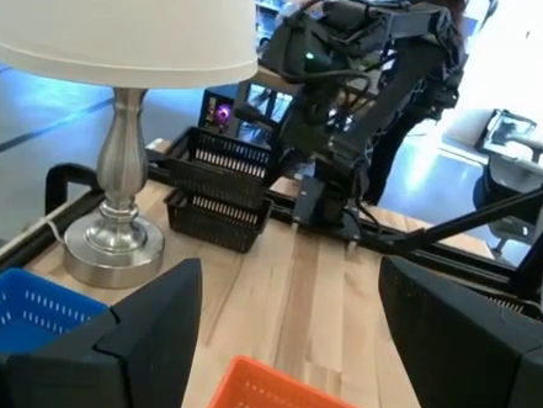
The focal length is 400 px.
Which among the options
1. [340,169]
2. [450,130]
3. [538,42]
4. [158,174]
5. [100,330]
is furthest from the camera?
[450,130]

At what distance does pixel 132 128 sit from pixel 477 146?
4285 millimetres

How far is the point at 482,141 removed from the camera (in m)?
4.04

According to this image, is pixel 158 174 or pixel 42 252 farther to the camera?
pixel 158 174

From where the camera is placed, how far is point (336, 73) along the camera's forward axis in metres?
0.51

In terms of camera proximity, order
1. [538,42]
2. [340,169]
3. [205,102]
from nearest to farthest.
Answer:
[340,169] < [205,102] < [538,42]

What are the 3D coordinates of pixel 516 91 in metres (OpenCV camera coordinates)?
(2.276, -1.043, 3.790)

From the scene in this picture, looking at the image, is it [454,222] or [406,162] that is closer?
[454,222]

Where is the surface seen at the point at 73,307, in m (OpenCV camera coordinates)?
(-0.194, 0.101, 0.378)

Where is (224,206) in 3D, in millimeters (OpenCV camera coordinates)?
(-79, 4, 668)

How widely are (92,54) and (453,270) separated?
67.9 centimetres

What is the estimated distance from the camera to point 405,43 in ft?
2.02

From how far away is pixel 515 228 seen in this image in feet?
7.35

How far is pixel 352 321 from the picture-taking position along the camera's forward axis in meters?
0.56

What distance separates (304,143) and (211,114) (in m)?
2.53

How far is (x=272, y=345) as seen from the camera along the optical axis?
481mm

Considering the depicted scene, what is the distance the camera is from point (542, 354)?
5.9 centimetres

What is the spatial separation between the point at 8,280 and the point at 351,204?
1.887 feet

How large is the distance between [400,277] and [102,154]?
430mm

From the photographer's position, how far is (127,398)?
5.9 centimetres

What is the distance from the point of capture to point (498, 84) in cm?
383.6

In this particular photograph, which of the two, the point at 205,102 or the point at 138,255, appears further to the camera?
the point at 205,102

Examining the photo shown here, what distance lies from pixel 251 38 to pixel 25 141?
255.4 cm
